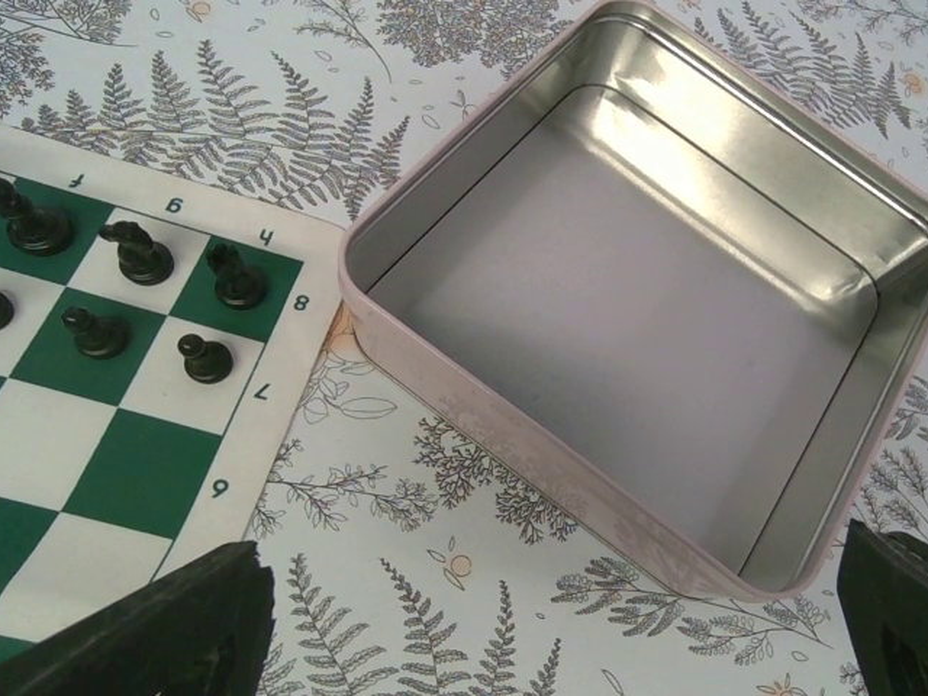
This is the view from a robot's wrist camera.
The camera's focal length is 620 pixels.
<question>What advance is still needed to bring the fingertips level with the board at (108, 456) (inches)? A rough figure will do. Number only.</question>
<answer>4</answer>
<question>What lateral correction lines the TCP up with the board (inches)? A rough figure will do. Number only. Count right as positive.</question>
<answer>-6</answer>
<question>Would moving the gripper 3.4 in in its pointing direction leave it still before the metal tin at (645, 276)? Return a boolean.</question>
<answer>True</answer>
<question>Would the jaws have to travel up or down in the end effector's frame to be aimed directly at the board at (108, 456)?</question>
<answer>down</answer>
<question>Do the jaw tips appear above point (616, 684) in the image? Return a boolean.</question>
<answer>True</answer>
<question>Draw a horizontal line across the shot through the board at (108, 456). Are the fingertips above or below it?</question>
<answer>Below</answer>
